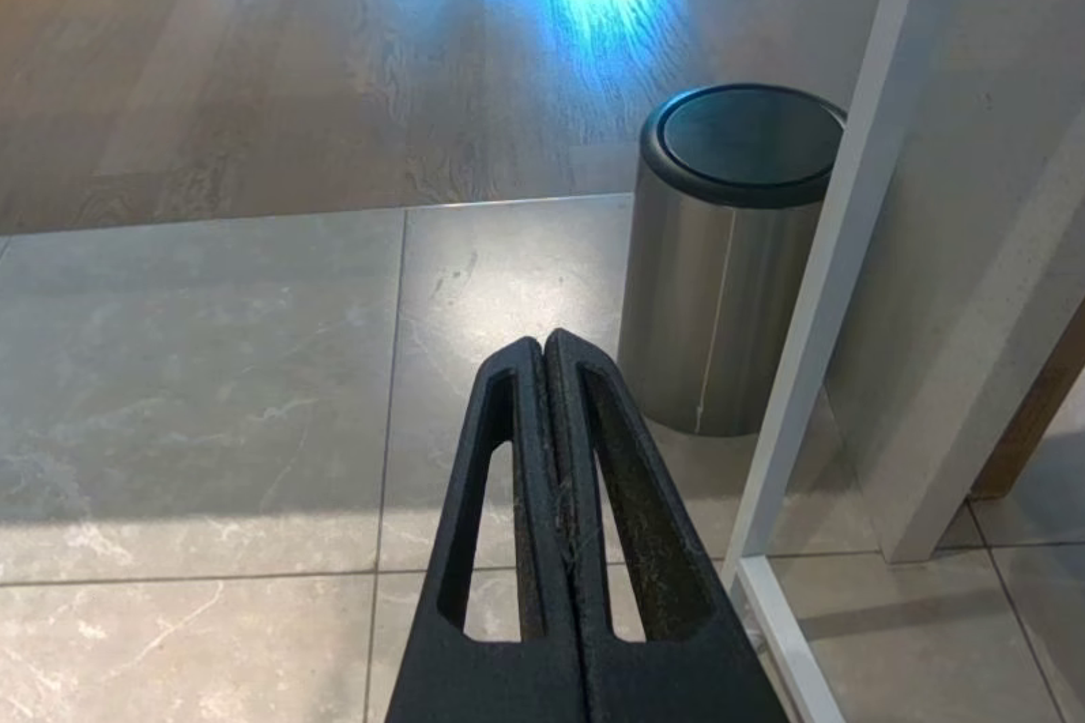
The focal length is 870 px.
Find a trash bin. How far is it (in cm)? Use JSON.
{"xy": [739, 142], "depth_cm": 78.9}
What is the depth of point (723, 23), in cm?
152.6
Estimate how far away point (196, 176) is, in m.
1.329
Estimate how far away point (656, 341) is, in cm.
90.4
